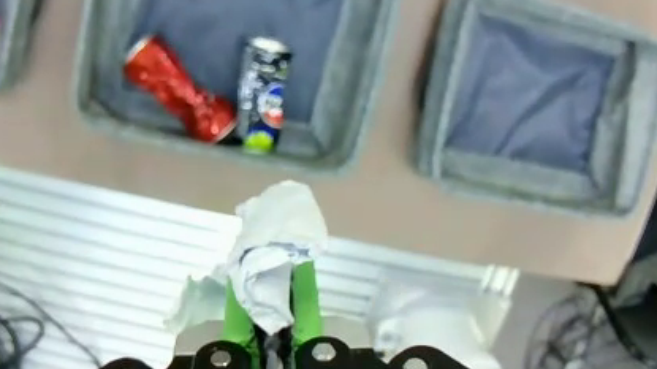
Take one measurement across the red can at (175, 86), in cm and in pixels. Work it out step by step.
True size ≈ 12.7 cm
Edge pixels: (132, 47), (227, 134)
Apparent size = sqrt((227 - 132)^2 + (134 - 47)^2) = 129 px
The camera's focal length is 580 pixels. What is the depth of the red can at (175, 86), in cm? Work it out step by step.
Depth = focal length * true size / apparent size = 580 * 12.7 / 129 = 57.1 cm
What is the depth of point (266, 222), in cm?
13.3
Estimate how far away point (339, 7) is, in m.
0.600
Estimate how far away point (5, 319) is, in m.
0.816
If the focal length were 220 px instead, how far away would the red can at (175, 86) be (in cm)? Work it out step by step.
Depth = focal length * true size / apparent size = 220 * 12.7 / 129 = 21.7 cm
